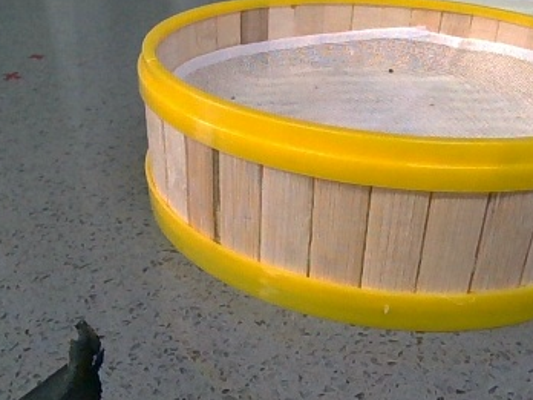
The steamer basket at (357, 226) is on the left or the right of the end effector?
right
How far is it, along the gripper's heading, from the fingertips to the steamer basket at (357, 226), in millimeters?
87 millimeters
